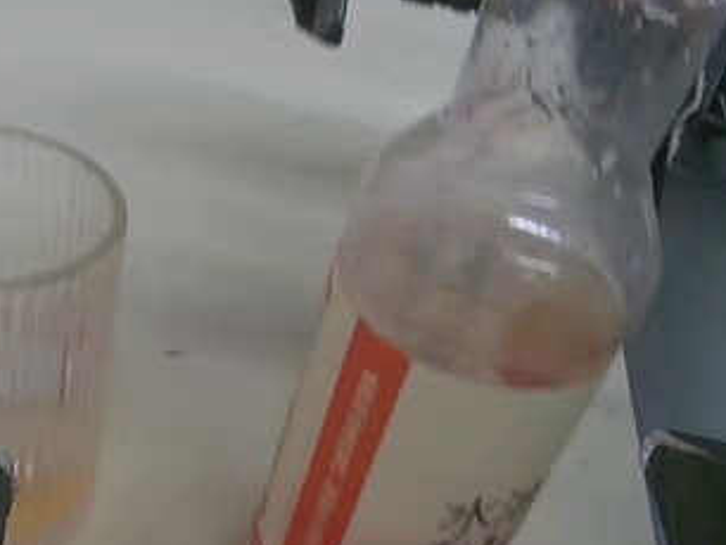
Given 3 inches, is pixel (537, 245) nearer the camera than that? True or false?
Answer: False
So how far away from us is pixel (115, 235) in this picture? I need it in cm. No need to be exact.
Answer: 20
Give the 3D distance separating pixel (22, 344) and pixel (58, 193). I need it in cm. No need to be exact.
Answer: 5
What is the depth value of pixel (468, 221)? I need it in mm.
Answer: 182
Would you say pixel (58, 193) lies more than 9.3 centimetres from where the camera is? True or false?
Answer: True
